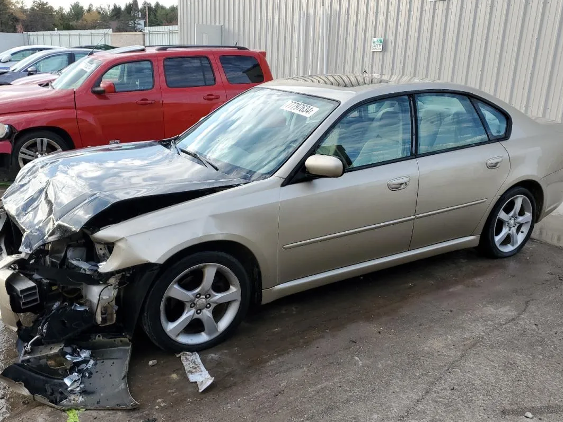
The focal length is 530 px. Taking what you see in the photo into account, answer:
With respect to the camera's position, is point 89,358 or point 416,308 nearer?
point 89,358

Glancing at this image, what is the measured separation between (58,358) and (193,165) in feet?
5.36

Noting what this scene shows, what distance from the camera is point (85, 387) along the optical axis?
3.00 m

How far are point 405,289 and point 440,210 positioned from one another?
73 centimetres

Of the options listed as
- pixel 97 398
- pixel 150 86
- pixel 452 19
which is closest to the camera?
pixel 97 398

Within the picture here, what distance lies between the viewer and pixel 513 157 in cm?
475

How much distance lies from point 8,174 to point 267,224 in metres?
5.80

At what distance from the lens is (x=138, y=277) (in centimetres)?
315

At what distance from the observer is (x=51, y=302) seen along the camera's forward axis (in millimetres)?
3161

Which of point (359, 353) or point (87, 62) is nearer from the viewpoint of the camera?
point (359, 353)

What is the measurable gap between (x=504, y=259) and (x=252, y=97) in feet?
9.48

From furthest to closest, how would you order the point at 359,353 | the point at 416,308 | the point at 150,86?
the point at 150,86 > the point at 416,308 > the point at 359,353

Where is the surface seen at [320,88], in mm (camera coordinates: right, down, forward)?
(321, -996, 4345)

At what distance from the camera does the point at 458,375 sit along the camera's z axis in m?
3.35

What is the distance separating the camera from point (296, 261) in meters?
3.76

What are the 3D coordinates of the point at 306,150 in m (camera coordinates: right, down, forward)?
(0.17, -0.42, 3.75)

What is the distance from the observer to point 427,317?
4077 millimetres

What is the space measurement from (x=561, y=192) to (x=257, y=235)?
3434 millimetres

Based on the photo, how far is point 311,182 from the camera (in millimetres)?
3711

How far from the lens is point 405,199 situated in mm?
4124

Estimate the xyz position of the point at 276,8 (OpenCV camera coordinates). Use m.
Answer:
(-0.14, -5.44, 14.39)

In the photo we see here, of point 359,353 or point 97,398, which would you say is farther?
point 359,353

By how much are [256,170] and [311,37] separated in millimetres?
10477
